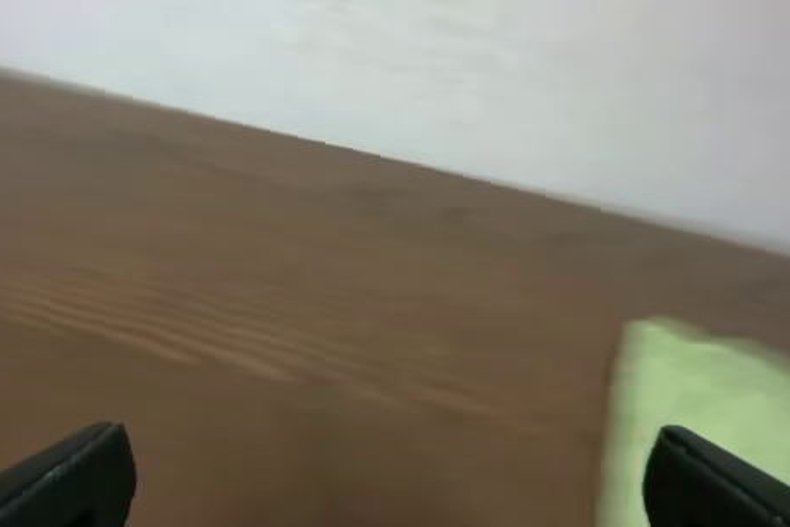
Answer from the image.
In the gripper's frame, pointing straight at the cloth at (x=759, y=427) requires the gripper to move down.
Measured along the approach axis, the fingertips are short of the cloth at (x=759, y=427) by 9 in.
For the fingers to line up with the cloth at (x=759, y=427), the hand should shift 10 in right.
